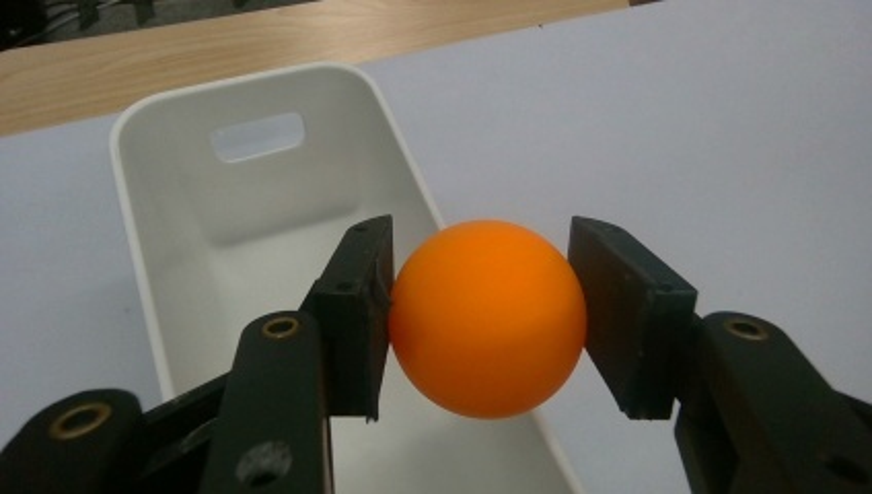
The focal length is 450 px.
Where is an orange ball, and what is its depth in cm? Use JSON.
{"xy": [474, 363], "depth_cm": 8.5}
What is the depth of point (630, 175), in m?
0.30
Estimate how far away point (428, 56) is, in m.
0.34
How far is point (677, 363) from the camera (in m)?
0.08
